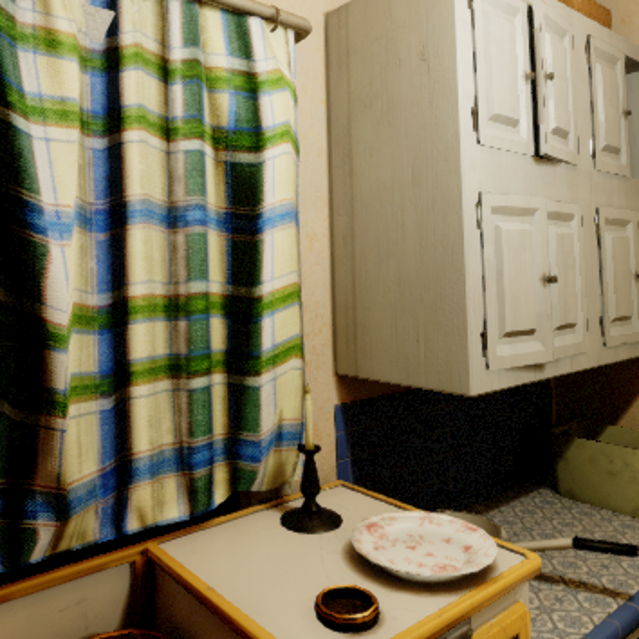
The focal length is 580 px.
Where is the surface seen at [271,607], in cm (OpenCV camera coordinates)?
(-9, 51, 112)

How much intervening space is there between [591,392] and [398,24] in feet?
5.88

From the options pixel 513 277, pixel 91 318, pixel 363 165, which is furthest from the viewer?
pixel 363 165

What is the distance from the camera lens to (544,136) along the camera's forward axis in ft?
5.22

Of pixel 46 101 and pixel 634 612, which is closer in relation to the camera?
pixel 46 101

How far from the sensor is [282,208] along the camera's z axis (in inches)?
57.7

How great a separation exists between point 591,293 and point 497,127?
2.15ft

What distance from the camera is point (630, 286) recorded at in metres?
2.02

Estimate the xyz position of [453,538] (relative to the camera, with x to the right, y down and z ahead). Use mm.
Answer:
(287, 469, 1376)

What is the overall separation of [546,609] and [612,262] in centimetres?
104

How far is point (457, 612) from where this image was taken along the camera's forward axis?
1119 millimetres

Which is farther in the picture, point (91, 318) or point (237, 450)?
point (237, 450)

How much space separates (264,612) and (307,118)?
50.1 inches

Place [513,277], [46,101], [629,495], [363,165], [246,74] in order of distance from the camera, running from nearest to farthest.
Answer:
[46,101], [246,74], [513,277], [363,165], [629,495]

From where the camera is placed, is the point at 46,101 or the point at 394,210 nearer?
the point at 46,101

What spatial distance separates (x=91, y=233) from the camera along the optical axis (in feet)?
4.08

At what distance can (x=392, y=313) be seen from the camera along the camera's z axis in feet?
5.29

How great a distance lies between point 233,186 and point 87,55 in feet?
1.52

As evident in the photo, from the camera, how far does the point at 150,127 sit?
1.29 metres

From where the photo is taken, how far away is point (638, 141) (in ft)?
7.42

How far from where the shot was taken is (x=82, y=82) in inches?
47.3

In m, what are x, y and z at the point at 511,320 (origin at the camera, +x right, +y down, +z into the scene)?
(0.48, -0.01, 1.52)

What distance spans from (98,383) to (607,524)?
5.69 feet
